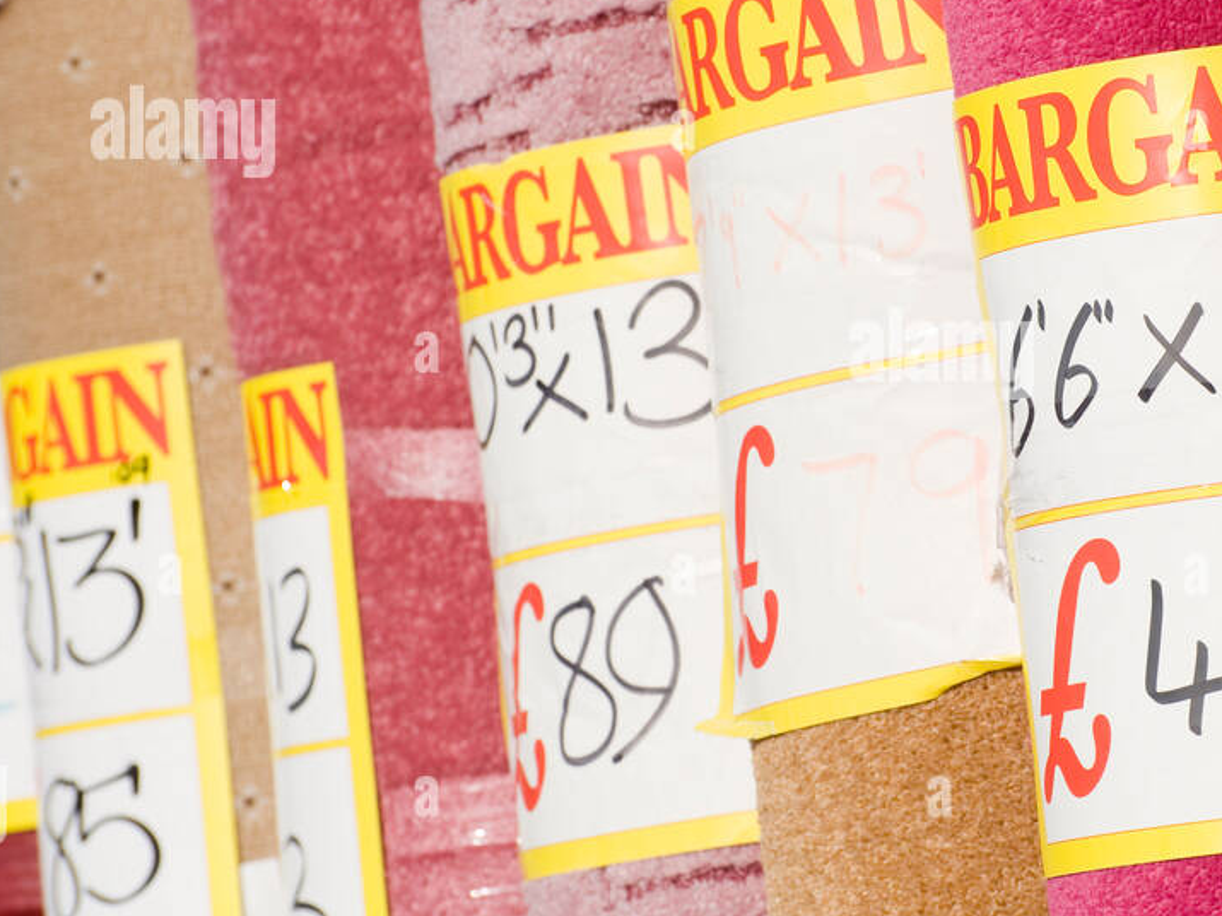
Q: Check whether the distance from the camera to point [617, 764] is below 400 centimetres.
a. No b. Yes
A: b
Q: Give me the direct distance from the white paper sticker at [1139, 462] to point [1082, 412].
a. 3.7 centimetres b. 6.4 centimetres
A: a
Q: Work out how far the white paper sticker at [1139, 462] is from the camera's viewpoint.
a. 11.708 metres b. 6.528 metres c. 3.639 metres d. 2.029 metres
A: d
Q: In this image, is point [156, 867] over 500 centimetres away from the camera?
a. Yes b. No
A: b
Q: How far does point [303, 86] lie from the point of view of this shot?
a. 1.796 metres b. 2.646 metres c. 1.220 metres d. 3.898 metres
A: b
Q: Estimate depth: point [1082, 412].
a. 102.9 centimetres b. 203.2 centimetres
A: b
